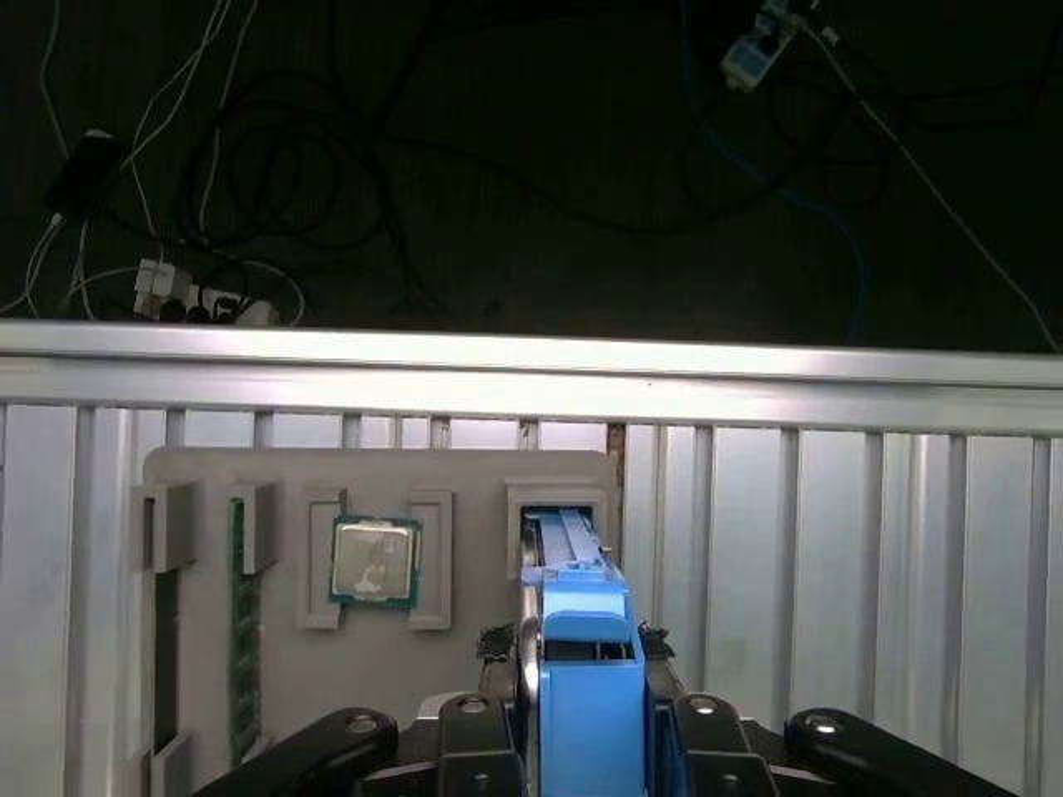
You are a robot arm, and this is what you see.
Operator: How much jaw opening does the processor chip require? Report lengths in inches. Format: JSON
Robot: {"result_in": 1.4}
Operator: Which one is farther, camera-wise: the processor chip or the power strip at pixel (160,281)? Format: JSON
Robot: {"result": "power strip"}
